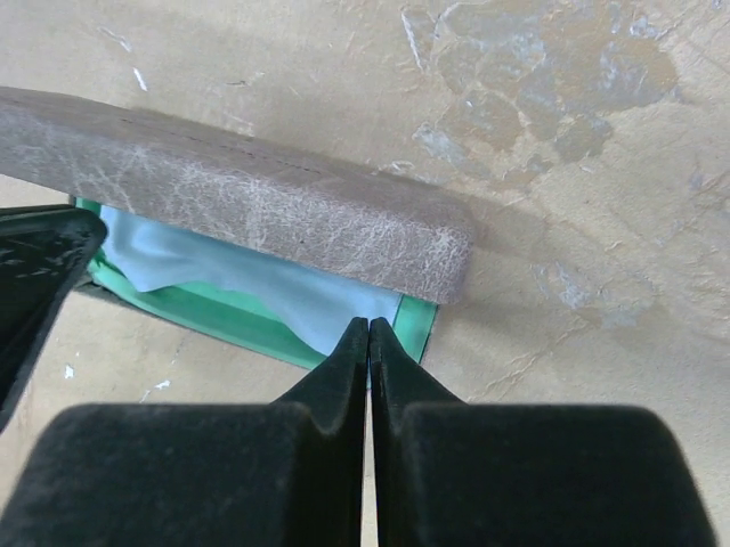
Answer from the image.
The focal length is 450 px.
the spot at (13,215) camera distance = 12.8 centimeters
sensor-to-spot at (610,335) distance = 17.7 centimeters
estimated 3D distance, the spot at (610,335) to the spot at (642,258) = 3.2 centimeters
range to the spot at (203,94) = 18.3 centimeters
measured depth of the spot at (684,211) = 16.2 centimeters
